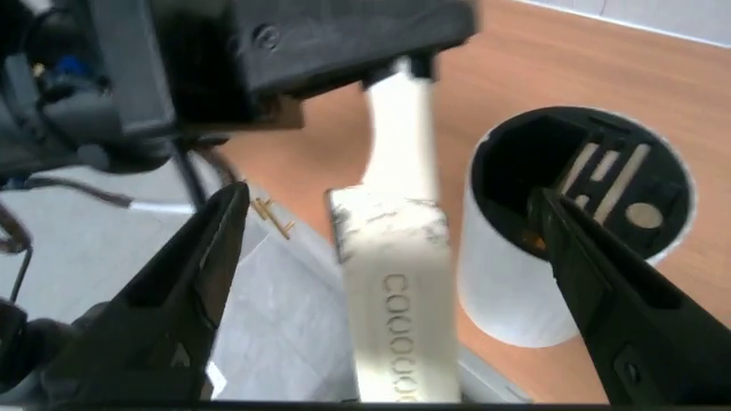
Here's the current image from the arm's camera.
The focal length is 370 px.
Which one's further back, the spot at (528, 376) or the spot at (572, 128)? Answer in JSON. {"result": "spot at (528, 376)"}
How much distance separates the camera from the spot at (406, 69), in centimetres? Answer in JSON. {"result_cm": 13.1}
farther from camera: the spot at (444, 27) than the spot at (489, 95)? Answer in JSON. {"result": false}
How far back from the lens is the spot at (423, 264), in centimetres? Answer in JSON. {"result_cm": 12.1}
